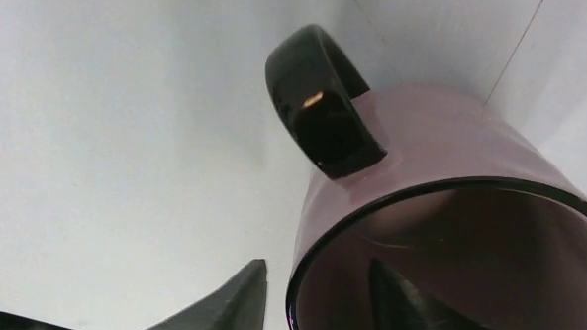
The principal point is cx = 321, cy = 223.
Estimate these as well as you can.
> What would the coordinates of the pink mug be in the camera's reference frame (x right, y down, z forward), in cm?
(2.2, -0.8, 8.1)
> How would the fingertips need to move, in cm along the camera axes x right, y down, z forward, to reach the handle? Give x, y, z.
(-0.1, -4.7, -6.6)
